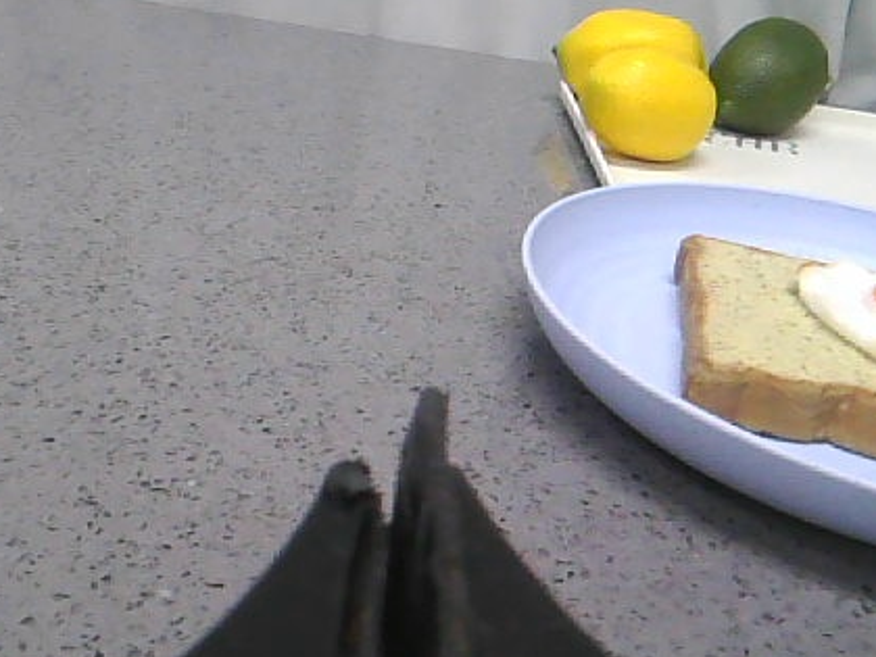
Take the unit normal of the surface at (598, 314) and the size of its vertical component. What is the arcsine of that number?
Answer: ~72 degrees.
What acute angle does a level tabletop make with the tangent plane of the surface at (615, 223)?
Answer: ~54 degrees.
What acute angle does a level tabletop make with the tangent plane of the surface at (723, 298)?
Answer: ~3 degrees.
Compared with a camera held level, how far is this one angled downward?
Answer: ~27 degrees.
